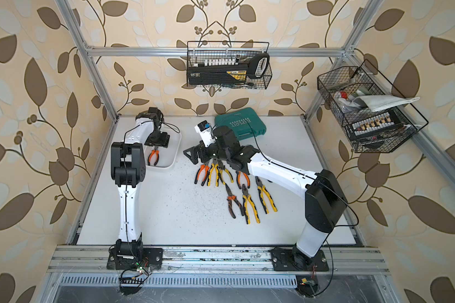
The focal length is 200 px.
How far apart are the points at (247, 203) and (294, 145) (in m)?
0.45
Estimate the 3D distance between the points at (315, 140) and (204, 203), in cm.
76.0
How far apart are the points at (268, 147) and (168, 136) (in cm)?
53.0
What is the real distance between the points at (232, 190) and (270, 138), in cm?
40.0
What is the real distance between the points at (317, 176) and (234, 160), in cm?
22.7
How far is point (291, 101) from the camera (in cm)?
118.4
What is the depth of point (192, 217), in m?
0.86
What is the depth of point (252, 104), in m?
1.20
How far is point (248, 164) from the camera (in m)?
0.60
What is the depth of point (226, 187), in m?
0.94
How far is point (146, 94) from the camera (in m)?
1.14
